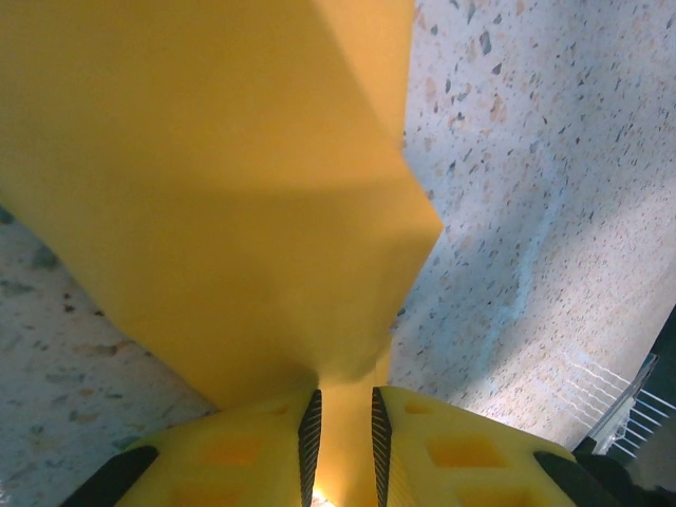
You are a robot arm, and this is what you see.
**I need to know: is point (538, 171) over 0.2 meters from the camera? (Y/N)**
N.

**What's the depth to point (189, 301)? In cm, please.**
6.1 centimeters.

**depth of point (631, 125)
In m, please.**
0.152 meters.

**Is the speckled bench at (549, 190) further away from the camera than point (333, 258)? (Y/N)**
Y.

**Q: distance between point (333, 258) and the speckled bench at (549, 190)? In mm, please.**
89 millimeters.

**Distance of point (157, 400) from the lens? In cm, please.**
6.7 centimeters.

